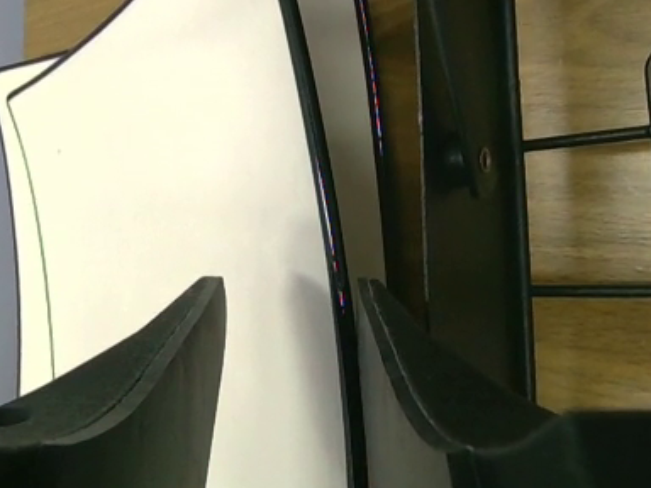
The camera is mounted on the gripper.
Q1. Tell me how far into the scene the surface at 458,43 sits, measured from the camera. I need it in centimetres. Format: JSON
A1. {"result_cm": 13.5}

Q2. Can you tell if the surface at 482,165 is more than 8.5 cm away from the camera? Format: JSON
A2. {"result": true}

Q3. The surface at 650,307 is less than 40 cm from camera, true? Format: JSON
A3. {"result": true}

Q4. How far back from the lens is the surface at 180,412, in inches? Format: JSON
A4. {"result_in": 4.0}

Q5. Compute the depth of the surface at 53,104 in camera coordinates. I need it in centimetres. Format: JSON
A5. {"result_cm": 27.0}

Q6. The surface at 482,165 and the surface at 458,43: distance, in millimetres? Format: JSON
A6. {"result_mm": 27}

